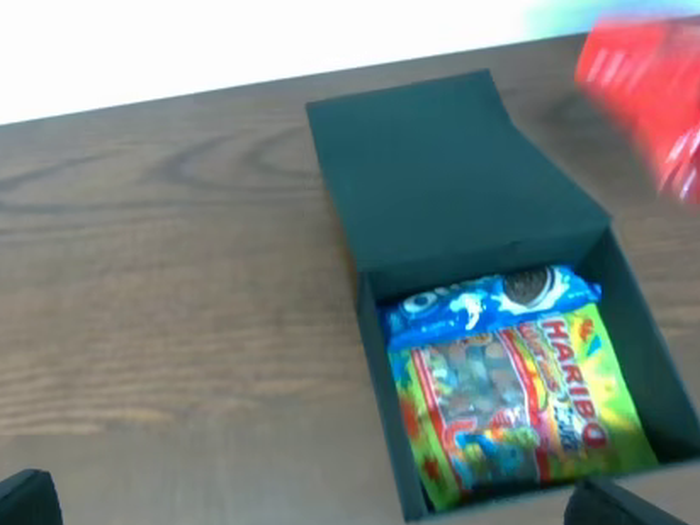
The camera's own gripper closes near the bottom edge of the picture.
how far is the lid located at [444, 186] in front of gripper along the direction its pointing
42.4 cm
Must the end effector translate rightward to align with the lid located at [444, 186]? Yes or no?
yes
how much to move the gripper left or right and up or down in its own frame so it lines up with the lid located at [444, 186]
12.4 cm to the right and 5.0 cm down
